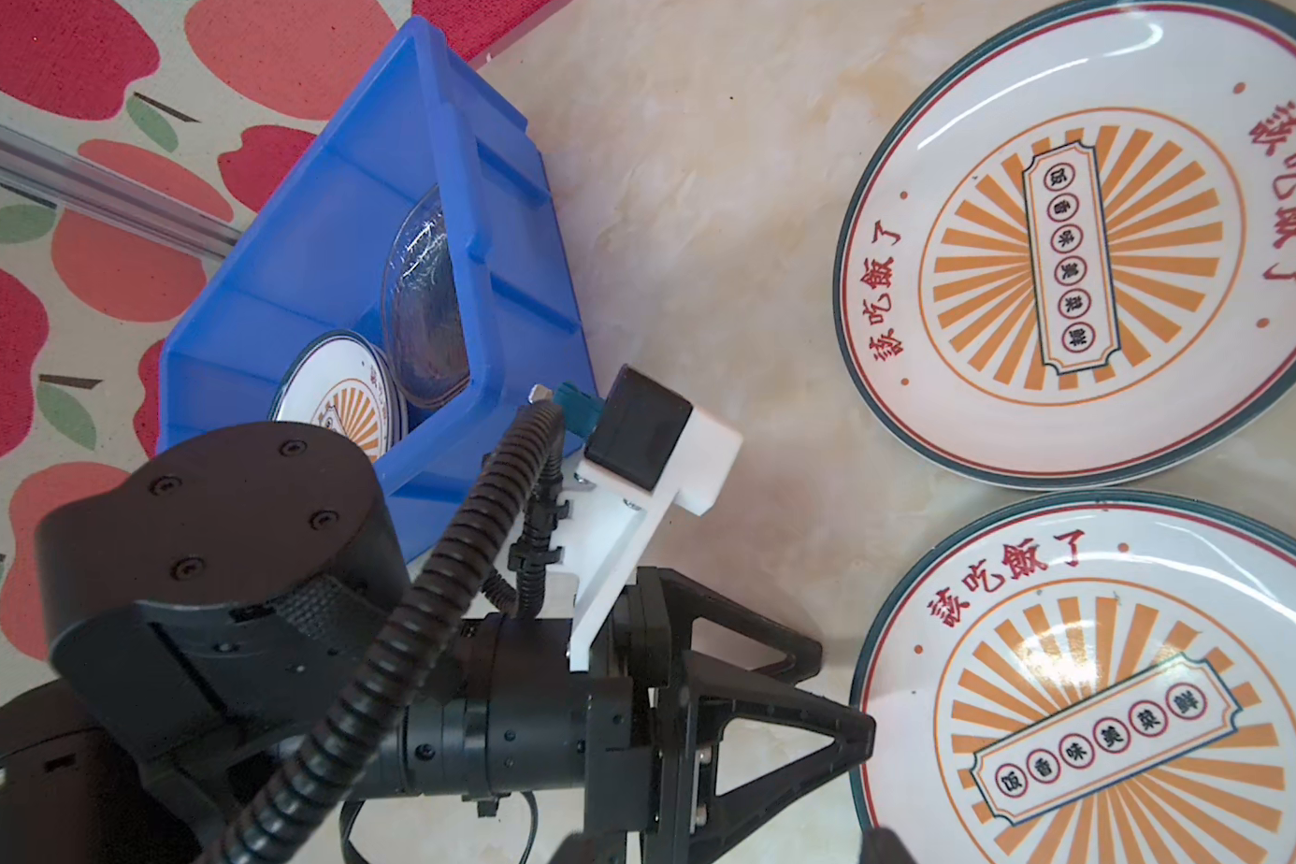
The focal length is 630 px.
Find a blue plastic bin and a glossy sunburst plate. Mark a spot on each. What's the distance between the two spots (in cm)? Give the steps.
Blue plastic bin: pixel (407, 132), depth ≈ 40.7 cm
Glossy sunburst plate: pixel (1111, 234), depth ≈ 24.1 cm
Gap across the image ≈ 37.7 cm
Depth gap = 40.7 - 24.1 = 16.6 cm
Straight-line distance = √(gap across the image² + depth gap²) = √(37.7² + 16.6²) = 41.2 cm
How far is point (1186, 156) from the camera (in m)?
0.23
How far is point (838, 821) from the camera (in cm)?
27.5
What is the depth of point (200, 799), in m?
0.17
